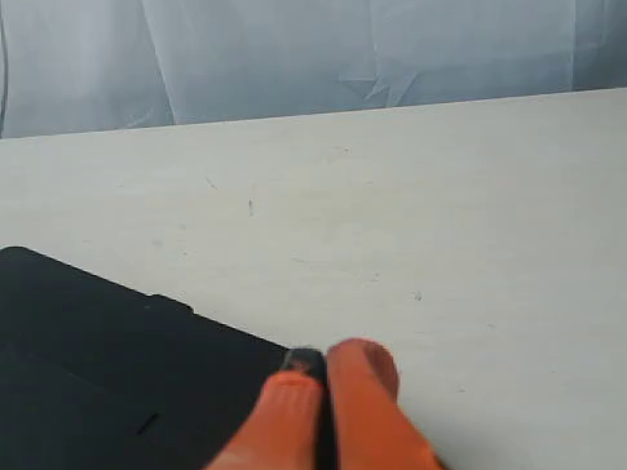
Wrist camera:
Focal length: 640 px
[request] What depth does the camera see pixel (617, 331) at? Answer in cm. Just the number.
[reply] 37.0
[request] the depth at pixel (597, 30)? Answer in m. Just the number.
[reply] 0.662
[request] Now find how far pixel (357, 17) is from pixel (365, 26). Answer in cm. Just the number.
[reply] 1.3
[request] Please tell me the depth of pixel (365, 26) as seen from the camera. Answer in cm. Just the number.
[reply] 69.4
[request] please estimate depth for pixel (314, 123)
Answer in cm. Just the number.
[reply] 65.2
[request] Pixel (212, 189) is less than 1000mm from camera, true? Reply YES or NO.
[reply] YES
